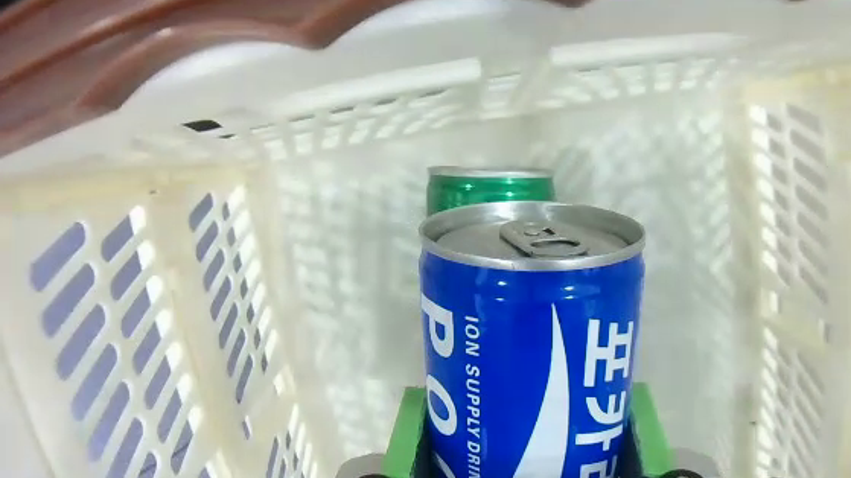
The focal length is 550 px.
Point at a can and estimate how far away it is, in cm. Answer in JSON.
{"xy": [533, 285], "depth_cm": 10.4}
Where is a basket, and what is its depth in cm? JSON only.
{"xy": [810, 259], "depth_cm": 20.0}
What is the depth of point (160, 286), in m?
0.155
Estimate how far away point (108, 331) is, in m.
0.124
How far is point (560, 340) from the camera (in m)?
0.106
